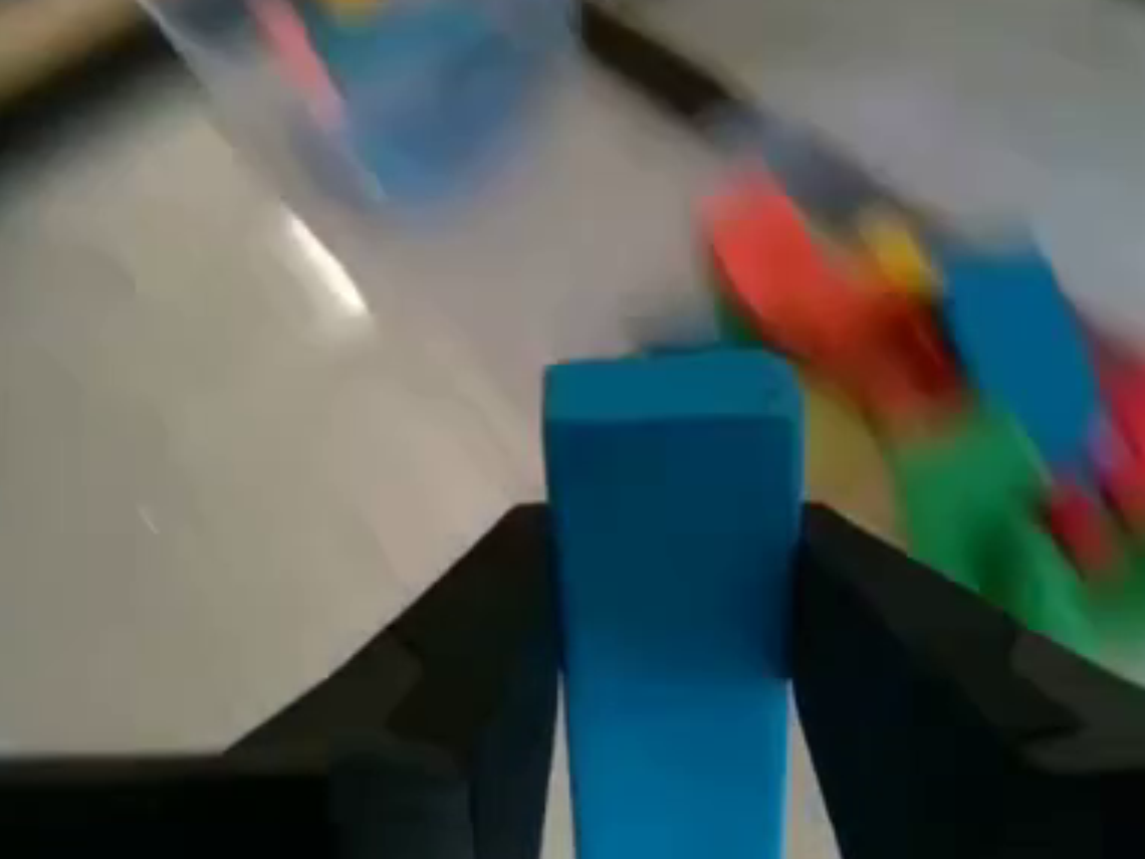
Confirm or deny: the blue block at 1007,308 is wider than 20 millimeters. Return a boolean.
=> True
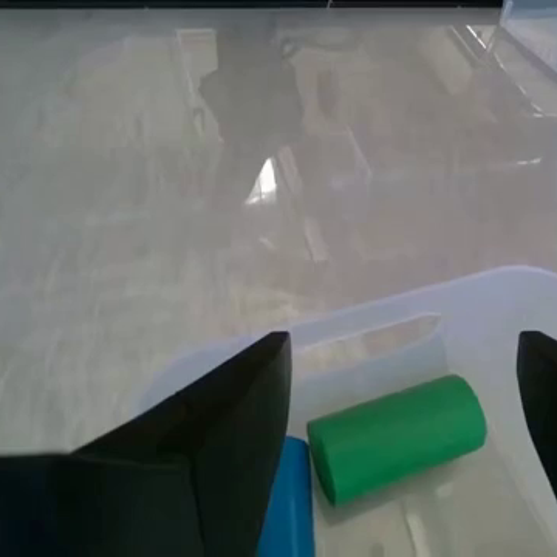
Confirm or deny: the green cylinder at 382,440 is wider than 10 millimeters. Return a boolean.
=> True
